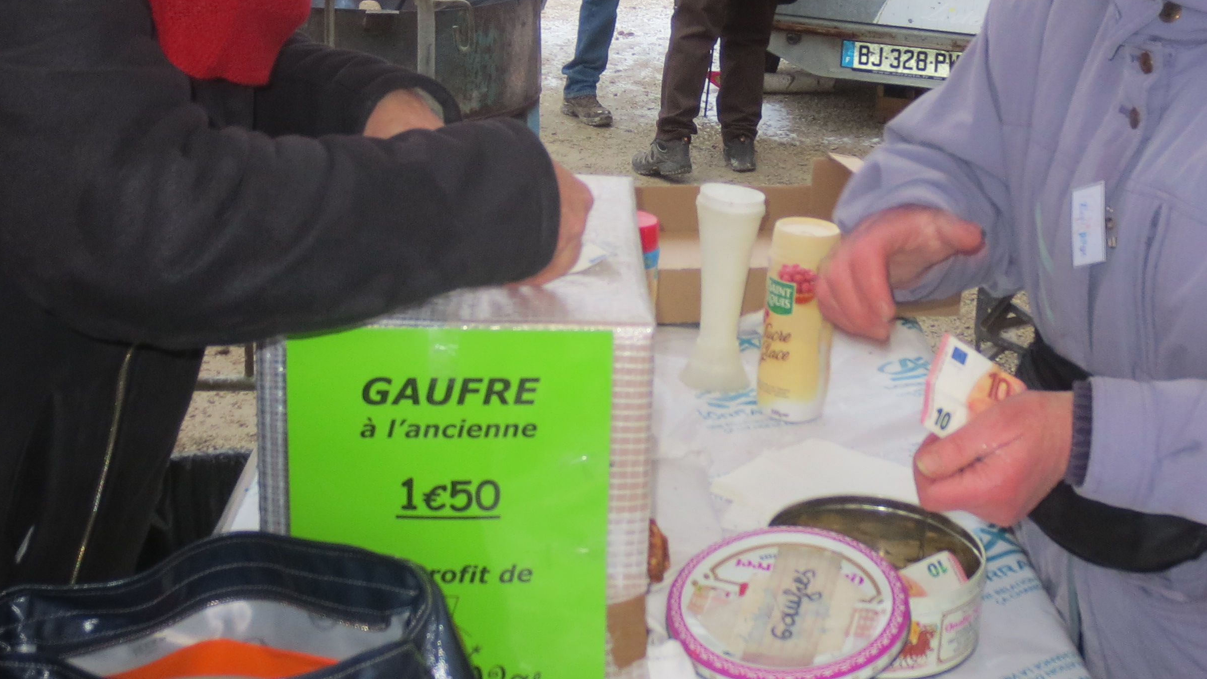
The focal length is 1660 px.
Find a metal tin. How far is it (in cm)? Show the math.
Position in the image: (787, 612)
Opposite edges: (668, 612), (905, 614)
Size in the image = √((905 - 668)² + (614 - 612)²) = 237 px
Physical size ≈ 18.1 cm
Depth = focal length × physical size / size in the image = 1660 × 18.1 / 237 = 126.8 cm
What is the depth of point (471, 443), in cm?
110.6
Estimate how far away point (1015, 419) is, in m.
1.23
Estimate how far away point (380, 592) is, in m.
1.01
